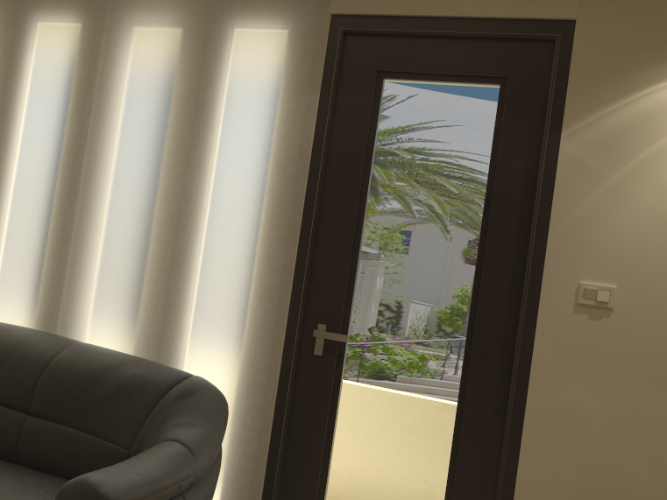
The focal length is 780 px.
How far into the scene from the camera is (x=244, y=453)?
3304 millimetres

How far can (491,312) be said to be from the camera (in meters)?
3.05

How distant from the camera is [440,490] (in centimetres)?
310

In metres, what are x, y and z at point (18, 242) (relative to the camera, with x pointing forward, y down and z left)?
(3.76, -0.04, 1.53)

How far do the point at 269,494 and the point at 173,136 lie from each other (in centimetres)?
163

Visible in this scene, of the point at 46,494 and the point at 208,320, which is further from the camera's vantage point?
the point at 208,320

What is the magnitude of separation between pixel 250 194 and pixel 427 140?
80cm

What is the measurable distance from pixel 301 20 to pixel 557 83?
112 cm

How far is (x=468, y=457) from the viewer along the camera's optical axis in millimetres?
3043

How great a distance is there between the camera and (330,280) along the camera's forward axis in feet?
10.7

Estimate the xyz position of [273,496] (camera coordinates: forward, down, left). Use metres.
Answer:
(3.26, 1.03, 0.25)

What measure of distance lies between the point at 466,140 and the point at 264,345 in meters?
1.20

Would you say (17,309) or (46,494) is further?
(17,309)

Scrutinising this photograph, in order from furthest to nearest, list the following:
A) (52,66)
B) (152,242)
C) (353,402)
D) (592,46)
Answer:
1. (52,66)
2. (152,242)
3. (353,402)
4. (592,46)

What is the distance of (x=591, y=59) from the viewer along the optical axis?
2965 millimetres

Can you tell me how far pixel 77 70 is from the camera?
372 cm

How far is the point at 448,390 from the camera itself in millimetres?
3116

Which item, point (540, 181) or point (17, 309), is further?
point (17, 309)

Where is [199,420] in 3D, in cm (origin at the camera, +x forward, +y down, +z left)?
(300, 66, 52)

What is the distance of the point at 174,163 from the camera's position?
138 inches

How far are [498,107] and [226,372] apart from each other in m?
1.59

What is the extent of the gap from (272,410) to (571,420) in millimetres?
1196

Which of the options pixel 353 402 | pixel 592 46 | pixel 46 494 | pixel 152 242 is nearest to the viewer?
pixel 46 494
